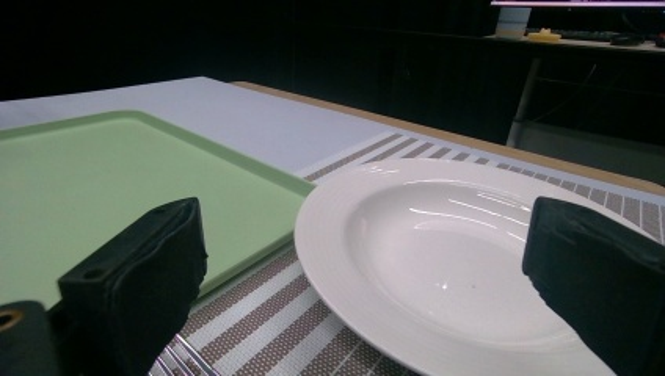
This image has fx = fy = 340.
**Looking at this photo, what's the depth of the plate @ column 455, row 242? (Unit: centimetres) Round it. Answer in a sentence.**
Seen from the camera, the plate @ column 455, row 242 lies at a depth of 24 cm.

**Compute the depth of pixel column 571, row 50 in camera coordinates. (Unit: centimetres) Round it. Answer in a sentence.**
The range from the camera to pixel column 571, row 50 is 94 cm.

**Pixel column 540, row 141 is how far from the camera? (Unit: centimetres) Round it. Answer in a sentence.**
From where the picture was taken, pixel column 540, row 141 is about 156 cm away.

